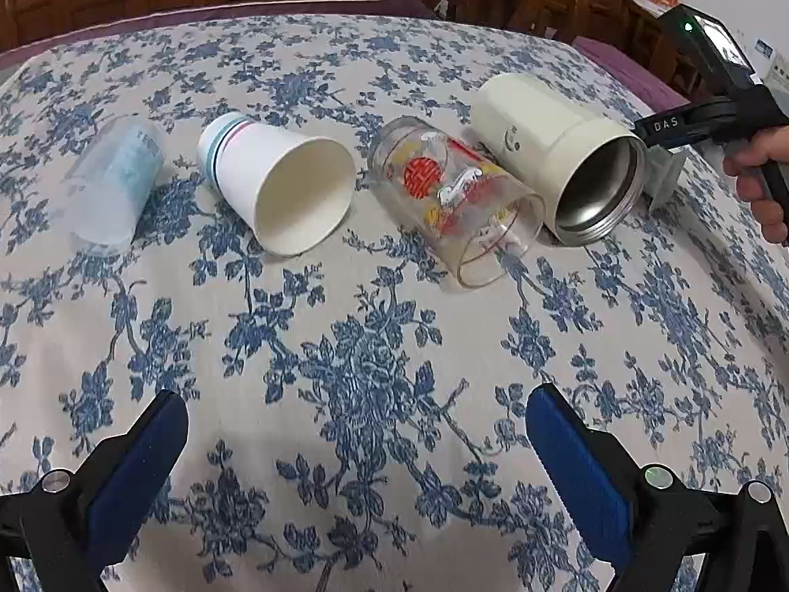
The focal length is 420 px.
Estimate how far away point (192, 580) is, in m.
0.125
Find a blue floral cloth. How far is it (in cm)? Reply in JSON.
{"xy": [357, 521], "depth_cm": 15.1}
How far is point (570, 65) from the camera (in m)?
0.571
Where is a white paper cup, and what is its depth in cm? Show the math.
Position in the image: (289, 185)
Edges: (256, 236), (286, 129)
Span in pixels = sqrt((286 - 256)**2 + (236 - 129)**2) = 111 px
Physical span ~ 5.8 cm
Depth = focal length * physical span / span in pixels = 420 * 5.8 / 111 = 21.9 cm
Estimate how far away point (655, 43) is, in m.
1.057
